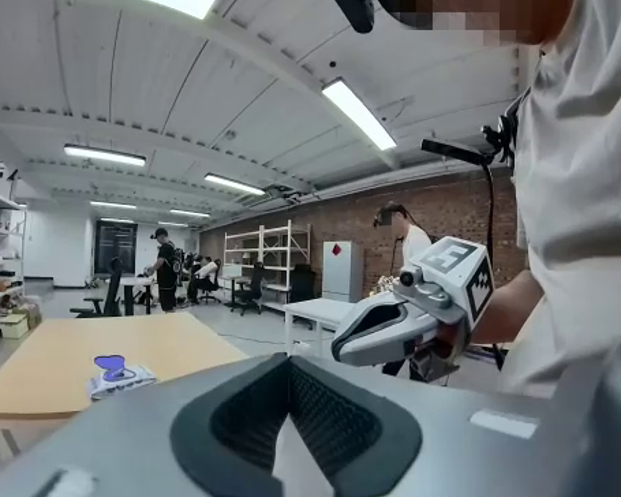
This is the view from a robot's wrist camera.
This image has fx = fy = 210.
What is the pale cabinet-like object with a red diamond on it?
It looks like a tall, pale grey cabinet with a red diamond-shaped mark on its front.
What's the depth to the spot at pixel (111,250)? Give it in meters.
Around 4.39 meters
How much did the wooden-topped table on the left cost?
Can't tell from the photo.
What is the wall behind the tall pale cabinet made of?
Brick
